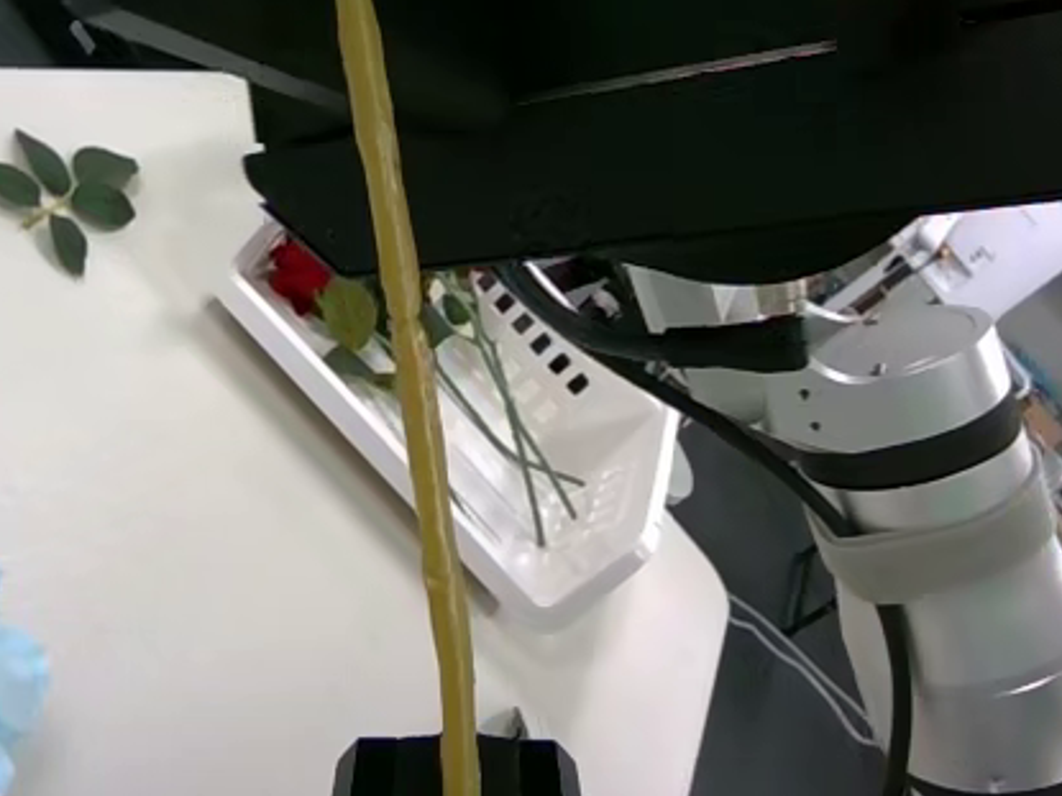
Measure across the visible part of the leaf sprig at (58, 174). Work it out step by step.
True size ≈ 9.2 cm
Endpoints: (16, 132), (112, 228)
Apparent size = √((112 - 16)² + (228 - 132)²) = 136 px
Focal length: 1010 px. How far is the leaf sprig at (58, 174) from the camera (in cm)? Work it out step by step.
Depth = focal length · true size / apparent size = 1010 · 9.2 / 136 = 68.3 cm
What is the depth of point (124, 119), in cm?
79.8
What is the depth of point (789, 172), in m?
0.109
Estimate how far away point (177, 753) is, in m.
0.467
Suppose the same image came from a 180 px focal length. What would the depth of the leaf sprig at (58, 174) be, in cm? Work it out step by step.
Depth = focal length · true size / apparent size = 180 · 9.2 / 136 = 12.2 cm
